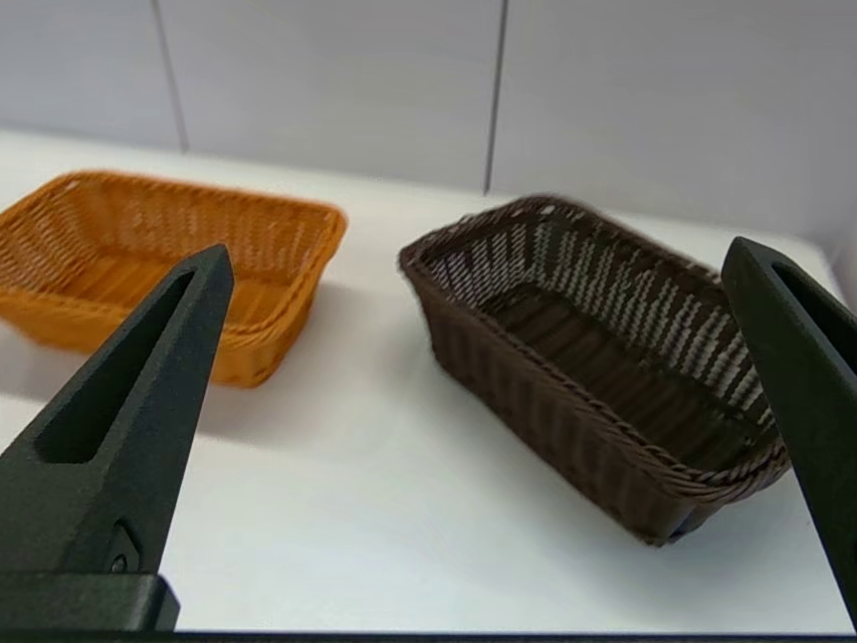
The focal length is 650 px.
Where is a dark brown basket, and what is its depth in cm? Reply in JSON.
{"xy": [586, 332], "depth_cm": 54.0}
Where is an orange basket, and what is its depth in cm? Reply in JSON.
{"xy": [60, 266], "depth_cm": 58.2}
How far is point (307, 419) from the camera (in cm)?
47.5
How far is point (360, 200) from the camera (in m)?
0.730
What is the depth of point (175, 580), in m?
0.377
